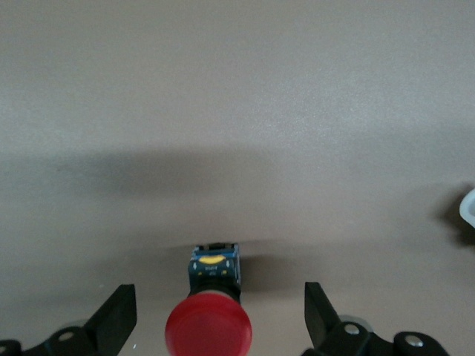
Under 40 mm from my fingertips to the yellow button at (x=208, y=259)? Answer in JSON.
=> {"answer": true}
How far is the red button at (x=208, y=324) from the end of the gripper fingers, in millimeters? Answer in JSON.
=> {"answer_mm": 36}
